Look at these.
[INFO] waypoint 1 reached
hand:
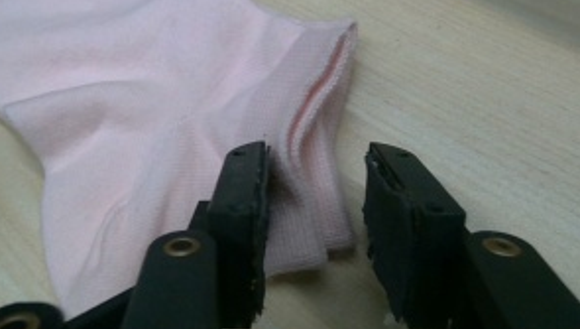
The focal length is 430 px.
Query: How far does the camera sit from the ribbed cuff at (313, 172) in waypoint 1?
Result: 10 centimeters.
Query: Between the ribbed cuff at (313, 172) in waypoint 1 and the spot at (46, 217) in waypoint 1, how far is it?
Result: 7 centimeters.
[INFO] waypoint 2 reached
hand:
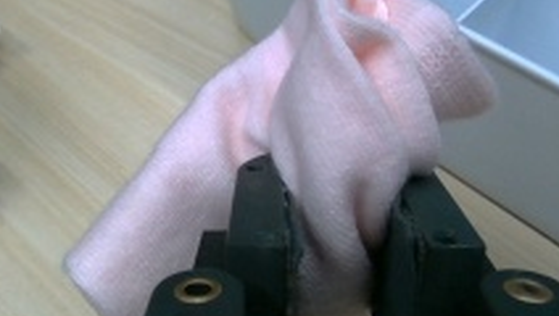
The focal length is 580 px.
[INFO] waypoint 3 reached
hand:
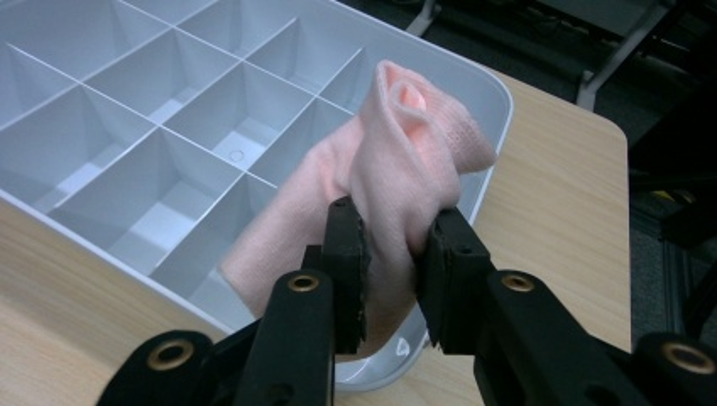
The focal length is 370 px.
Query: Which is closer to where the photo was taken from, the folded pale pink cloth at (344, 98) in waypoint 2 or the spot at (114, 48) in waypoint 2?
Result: The folded pale pink cloth at (344, 98) in waypoint 2.
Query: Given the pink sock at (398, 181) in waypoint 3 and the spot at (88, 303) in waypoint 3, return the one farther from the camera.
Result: The spot at (88, 303) in waypoint 3.
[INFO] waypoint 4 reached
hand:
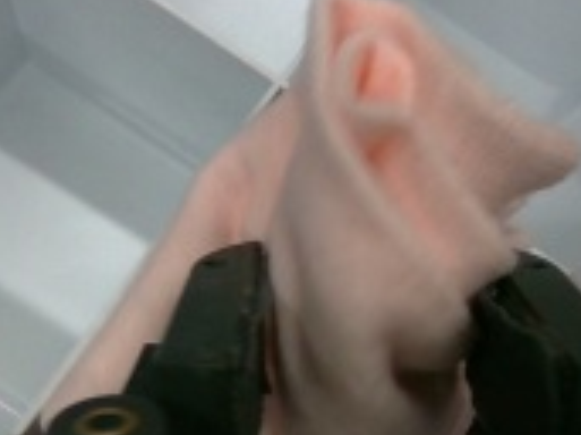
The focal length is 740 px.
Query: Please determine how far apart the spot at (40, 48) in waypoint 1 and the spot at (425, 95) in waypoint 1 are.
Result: 12 centimeters.
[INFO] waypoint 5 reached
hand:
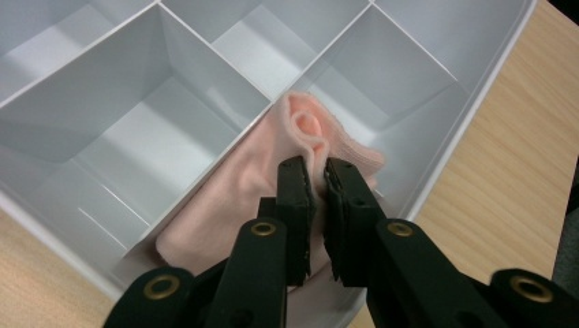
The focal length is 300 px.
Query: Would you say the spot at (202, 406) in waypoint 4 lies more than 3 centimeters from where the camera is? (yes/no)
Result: Yes.
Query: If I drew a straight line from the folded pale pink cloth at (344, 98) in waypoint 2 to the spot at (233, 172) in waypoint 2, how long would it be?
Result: 3 centimeters.
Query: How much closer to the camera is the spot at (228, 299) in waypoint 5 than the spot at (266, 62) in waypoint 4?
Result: 14 centimeters.
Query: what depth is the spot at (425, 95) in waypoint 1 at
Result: 12 centimeters.
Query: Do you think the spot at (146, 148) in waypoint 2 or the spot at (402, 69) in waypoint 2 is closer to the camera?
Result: The spot at (402, 69) in waypoint 2.
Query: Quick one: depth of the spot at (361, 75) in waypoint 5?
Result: 19 centimeters.
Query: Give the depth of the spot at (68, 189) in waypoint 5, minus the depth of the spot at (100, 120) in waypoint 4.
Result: -4 centimeters.
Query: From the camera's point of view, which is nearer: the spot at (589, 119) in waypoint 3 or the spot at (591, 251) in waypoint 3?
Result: The spot at (591, 251) in waypoint 3.
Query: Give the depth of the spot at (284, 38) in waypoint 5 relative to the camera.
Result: 20 centimeters.
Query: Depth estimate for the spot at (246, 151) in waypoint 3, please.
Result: 29 centimeters.
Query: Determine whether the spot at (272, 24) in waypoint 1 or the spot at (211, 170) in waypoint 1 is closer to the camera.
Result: The spot at (211, 170) in waypoint 1.
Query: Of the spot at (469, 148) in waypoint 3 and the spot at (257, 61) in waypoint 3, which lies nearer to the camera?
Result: The spot at (469, 148) in waypoint 3.
